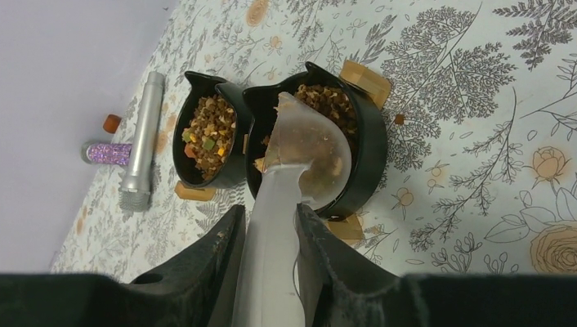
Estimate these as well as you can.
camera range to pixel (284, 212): 150 mm
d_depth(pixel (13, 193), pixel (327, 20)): 345 mm
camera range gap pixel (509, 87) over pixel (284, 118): 43 mm
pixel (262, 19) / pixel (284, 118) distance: 288 mm
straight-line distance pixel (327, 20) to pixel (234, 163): 176 mm
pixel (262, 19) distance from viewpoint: 444 mm
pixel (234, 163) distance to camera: 362 mm
